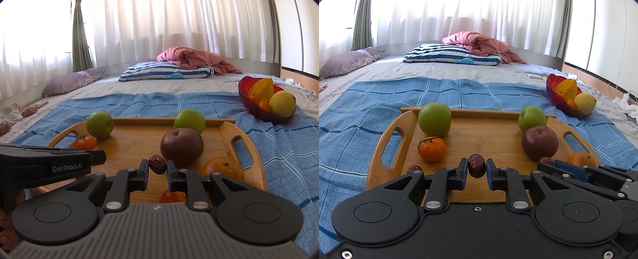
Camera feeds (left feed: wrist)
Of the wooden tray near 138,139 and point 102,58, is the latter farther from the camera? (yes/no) yes
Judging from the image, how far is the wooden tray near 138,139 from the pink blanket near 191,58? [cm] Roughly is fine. 88 cm
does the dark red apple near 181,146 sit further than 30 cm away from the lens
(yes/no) no
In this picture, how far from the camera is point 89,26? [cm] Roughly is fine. 131 cm
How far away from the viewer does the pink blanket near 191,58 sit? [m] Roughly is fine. 0.95 m
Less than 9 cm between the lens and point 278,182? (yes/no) no
